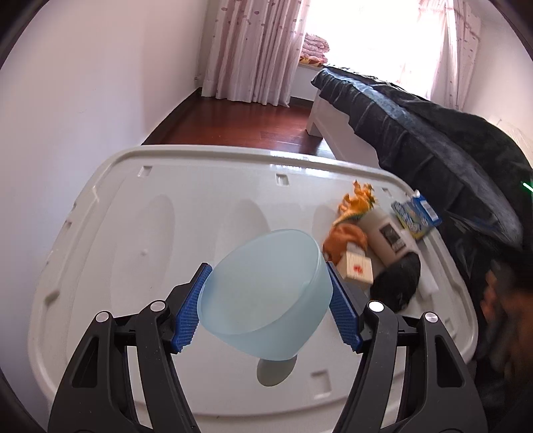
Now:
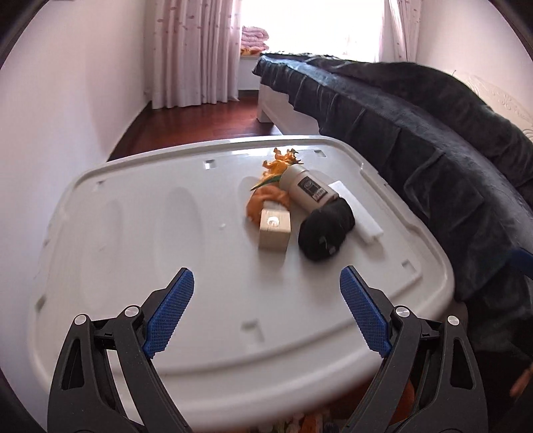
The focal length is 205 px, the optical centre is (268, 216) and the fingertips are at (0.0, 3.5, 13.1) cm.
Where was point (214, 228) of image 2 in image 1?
[287, 260]
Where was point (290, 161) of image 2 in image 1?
[368, 199]
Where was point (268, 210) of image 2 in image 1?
[352, 253]
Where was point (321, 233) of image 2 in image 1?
[400, 289]
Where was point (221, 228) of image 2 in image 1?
[295, 262]
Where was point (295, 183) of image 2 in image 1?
[377, 228]
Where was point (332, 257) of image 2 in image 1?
[400, 311]
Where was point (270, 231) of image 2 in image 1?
[354, 279]
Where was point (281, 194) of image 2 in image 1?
[363, 237]
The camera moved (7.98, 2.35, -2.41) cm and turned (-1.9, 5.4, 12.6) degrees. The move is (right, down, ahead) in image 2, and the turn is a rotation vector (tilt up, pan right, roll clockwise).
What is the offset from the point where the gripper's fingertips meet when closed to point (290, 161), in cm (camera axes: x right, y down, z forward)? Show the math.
Match in image 1: (368, 199)
Lens distortion: too large to triangulate
Depth by eye ≈ 32.2 cm
Right of the camera ≈ 3.6 cm
Down from the camera ≈ -9.0 cm
From the fingertips = (right, down, depth) - fingertips = (3.6, -9.0, 32.2) - (0.0, 3.5, 13.1) = (3.6, -12.5, 19.1) cm
Between the fingers? no
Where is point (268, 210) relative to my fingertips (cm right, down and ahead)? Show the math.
Match in image 1: (352, 253)
Lens distortion: too large to triangulate
Depth by eye ≈ 24.7 cm
Right of the camera = (x - centre x) × depth / focal length = (268 - 268) × 24.7 / 205 = 0.0 cm
Down from the camera = (y - centre y) × depth / focal length = (210 - 216) × 24.7 / 205 = -0.7 cm
From the fingertips = (right, down, depth) - fingertips = (0.0, -0.7, 24.7) - (0.0, 3.5, 13.1) = (0.0, -4.2, 11.6) cm
Between the fingers? no
